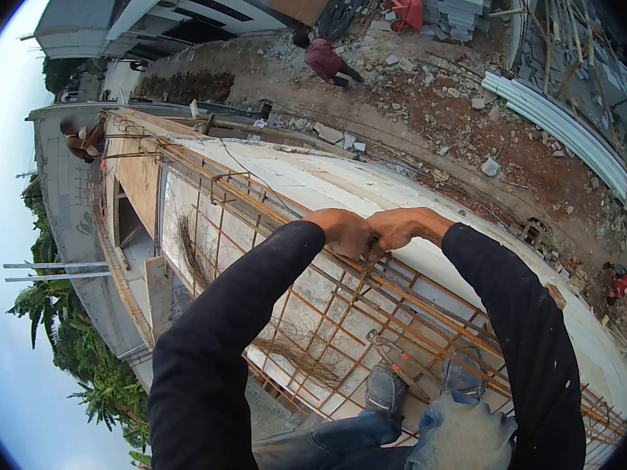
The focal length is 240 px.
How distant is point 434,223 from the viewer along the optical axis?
305mm

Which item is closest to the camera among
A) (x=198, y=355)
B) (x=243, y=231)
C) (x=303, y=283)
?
(x=198, y=355)

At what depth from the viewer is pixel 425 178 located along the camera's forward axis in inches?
146.55

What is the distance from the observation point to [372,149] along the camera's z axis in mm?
4082

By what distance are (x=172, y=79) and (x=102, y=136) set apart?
7.542m

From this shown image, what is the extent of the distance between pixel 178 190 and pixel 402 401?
1.060 metres

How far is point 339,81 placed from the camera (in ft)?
13.120

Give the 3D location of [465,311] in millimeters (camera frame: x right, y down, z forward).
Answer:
(293, 147, 379)

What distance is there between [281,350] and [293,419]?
9.276 feet

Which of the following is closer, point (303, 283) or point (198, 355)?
point (198, 355)

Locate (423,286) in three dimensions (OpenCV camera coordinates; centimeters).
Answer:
(21.6, 10.1, 43.3)

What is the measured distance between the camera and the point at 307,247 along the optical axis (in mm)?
270

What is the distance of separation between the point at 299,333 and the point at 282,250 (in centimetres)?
41.9

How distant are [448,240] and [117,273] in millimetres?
2951

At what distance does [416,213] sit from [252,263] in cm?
23.6

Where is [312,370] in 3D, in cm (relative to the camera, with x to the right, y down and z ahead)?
(-0.3, 37.5, 59.3)

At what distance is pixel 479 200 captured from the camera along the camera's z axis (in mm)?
3231

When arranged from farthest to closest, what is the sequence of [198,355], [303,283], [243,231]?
1. [243,231]
2. [303,283]
3. [198,355]

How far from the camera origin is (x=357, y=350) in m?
0.546

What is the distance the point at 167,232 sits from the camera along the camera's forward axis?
99.7 centimetres

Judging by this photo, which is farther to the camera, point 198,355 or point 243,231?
point 243,231

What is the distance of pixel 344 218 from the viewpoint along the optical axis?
302 millimetres
